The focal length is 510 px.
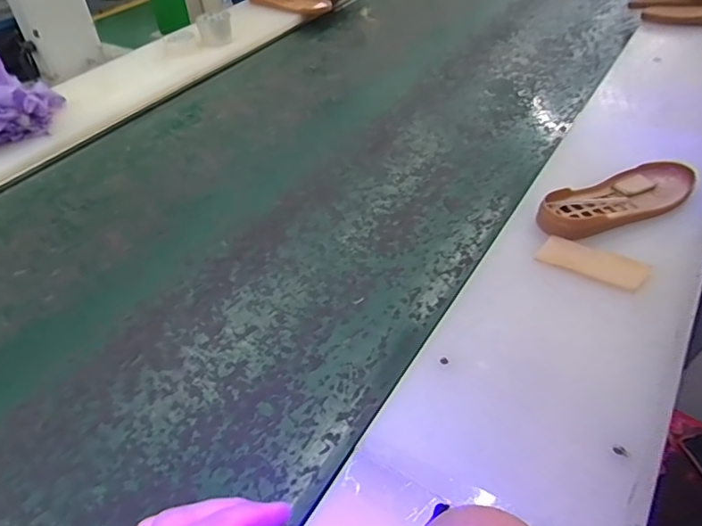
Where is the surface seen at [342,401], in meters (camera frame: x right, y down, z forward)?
(-0.010, 0.161, 0.595)

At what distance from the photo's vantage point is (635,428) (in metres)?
0.515

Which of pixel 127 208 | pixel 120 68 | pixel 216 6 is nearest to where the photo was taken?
pixel 127 208

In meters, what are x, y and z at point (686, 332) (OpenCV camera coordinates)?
(0.378, 0.078, 0.596)

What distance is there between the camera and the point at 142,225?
842mm

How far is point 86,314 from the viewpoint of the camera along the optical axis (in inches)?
27.70

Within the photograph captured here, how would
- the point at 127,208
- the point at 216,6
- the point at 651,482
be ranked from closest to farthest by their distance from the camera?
1. the point at 651,482
2. the point at 127,208
3. the point at 216,6

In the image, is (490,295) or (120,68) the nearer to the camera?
(490,295)

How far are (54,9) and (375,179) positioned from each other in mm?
906

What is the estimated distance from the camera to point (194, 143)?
1.047m

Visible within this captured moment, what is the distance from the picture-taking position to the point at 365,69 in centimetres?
126.2

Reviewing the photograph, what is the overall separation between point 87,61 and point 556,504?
1422 millimetres

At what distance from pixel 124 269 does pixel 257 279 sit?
20.5 centimetres

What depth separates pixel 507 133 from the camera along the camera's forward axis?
3.427ft

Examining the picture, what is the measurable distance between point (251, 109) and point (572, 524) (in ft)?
3.278

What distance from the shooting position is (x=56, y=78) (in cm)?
125.3

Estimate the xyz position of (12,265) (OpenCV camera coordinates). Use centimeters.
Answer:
(-54.7, 0.3, 80.1)

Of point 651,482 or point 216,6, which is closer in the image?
point 651,482

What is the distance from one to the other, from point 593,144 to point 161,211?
33.14 inches

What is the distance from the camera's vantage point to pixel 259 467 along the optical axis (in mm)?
542

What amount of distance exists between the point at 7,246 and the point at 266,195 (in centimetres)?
44.2

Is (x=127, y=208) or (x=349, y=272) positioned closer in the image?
(x=349, y=272)

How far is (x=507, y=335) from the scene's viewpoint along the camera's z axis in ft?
1.950
